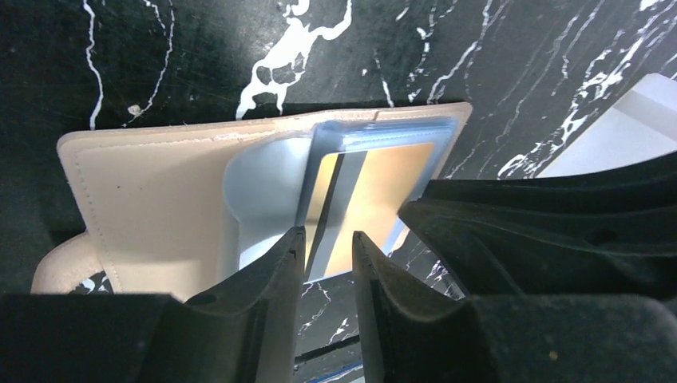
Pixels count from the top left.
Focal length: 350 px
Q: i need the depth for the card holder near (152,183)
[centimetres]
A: about 11.0 cm
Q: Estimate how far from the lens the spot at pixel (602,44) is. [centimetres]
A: about 18.2 cm
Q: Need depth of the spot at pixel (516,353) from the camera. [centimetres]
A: about 3.0 cm
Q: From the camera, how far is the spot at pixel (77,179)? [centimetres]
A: about 9.8 cm
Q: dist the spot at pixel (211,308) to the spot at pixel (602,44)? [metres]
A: about 0.228 m
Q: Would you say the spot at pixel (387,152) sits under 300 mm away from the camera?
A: yep
